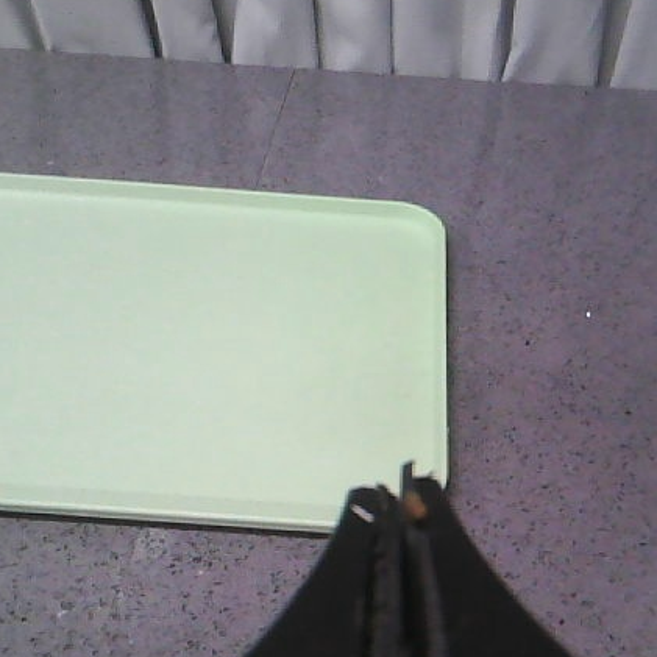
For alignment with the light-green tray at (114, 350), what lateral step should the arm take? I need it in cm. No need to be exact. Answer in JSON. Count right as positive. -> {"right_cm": -15}
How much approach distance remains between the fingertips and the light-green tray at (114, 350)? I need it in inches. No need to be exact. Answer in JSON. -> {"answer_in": 11}
